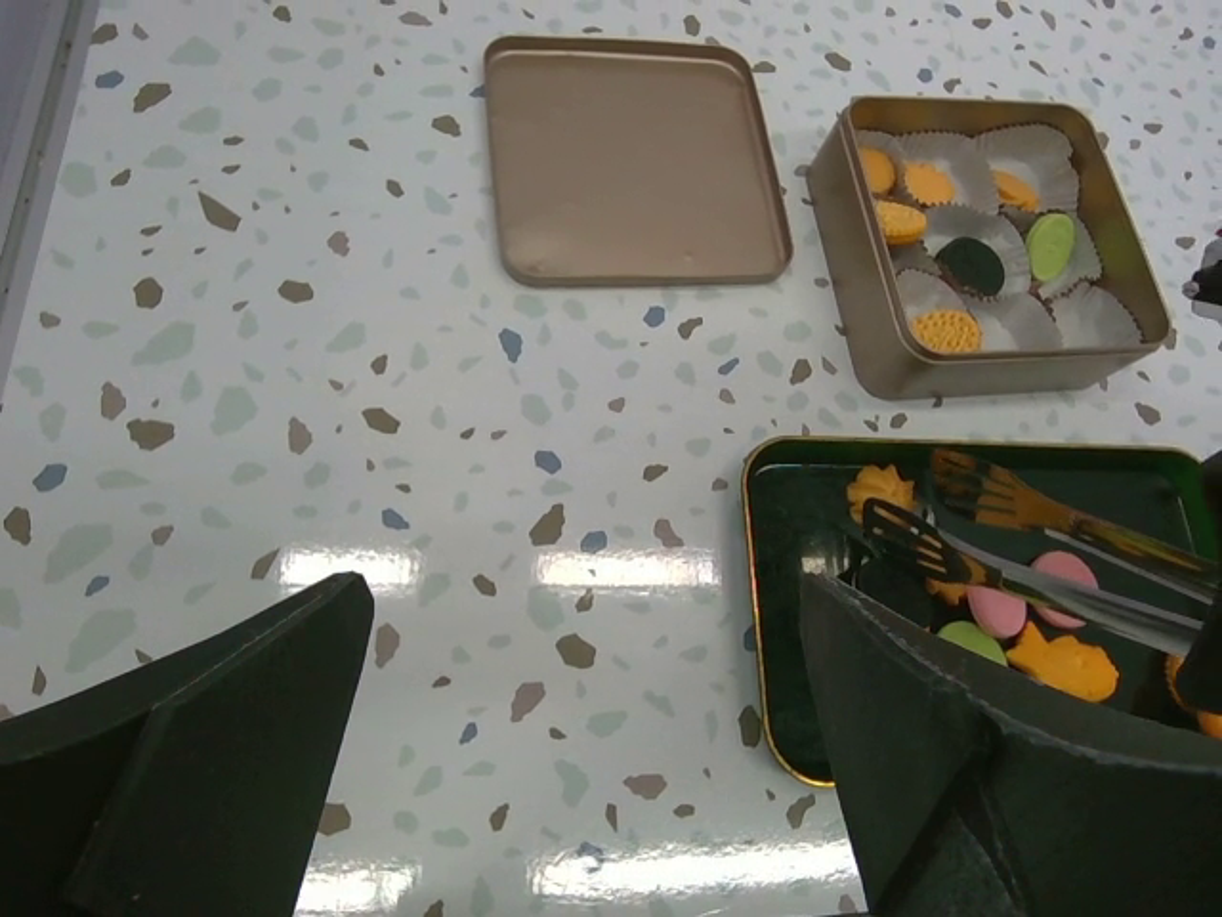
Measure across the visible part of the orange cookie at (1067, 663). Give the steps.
True size ≈ 5.5 cm
Edges: (1018, 643), (1116, 683)
Size in the image = √((1116 − 1018)² + (683 − 643)²) = 106 px
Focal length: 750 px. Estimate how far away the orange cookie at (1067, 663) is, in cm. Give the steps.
Distance = focal length × true size ÷ size in the image = 750 × 5.5 ÷ 106 = 38.9 cm
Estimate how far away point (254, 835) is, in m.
0.10
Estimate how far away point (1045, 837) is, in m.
0.07
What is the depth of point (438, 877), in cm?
33.6
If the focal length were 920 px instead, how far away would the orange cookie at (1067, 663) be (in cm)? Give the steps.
Distance = focal length × true size ÷ size in the image = 920 × 5.5 ÷ 106 = 47.7 cm
